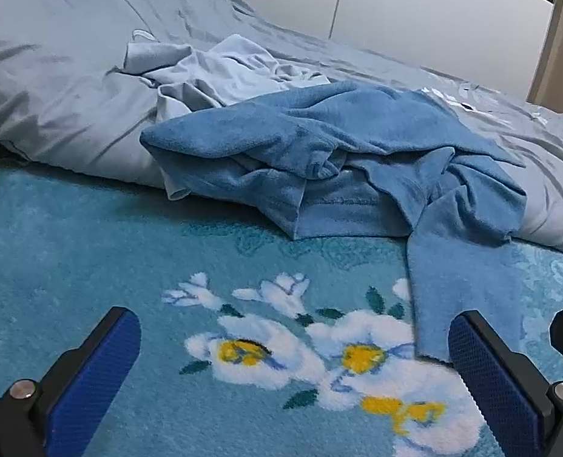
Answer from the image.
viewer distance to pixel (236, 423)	15.4 cm
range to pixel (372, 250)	28.0 cm
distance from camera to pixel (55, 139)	26.4 cm
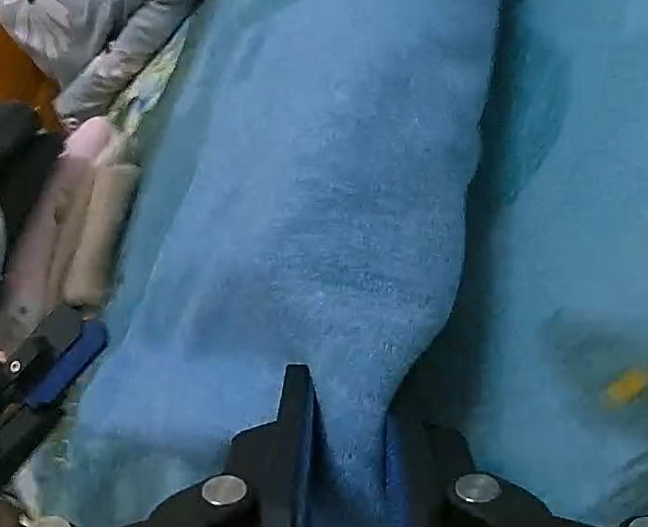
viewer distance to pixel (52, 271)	47.3 cm
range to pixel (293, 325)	11.9 cm
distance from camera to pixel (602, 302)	12.4 cm
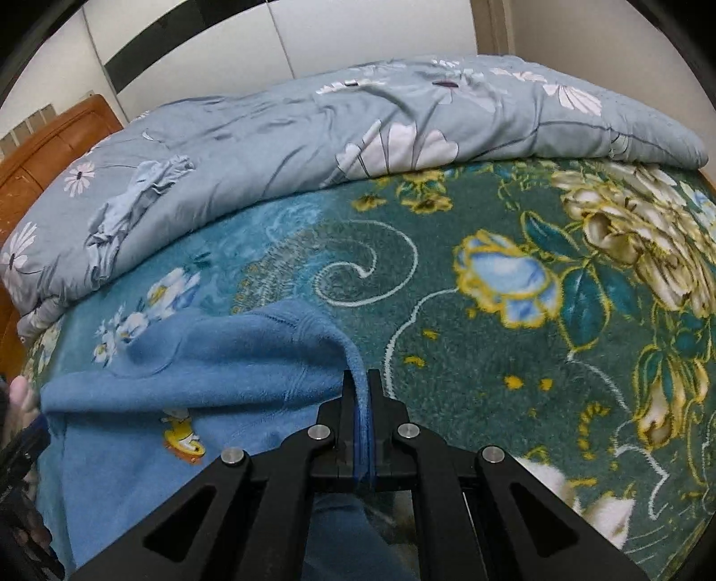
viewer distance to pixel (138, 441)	14.2 cm
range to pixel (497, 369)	13.1 cm
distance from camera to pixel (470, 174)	23.2 cm
